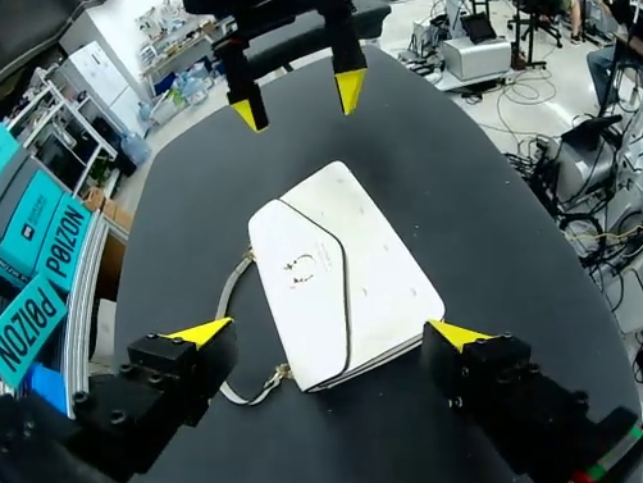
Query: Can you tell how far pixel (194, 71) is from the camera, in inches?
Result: 117.0 inches
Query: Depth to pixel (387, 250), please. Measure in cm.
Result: 21.9 centimeters
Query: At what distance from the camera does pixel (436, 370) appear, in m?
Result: 0.093 meters
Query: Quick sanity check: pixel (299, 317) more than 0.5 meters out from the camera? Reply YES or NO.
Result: NO
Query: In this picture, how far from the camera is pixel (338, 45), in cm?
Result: 16.5 centimeters
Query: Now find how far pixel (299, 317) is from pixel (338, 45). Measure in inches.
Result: 8.6 inches
